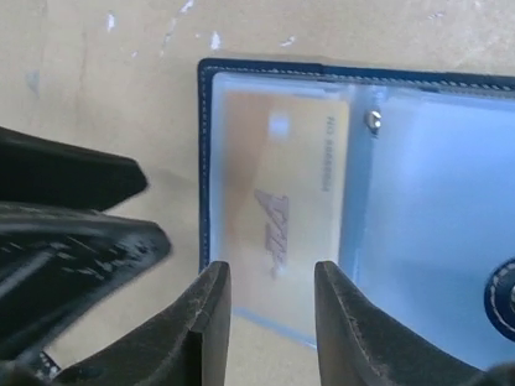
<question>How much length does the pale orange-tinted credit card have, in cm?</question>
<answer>8.6</answer>
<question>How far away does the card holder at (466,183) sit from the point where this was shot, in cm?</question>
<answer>14.6</answer>
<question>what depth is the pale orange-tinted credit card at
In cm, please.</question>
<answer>18.5</answer>
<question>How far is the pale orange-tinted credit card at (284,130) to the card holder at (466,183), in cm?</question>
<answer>6.6</answer>
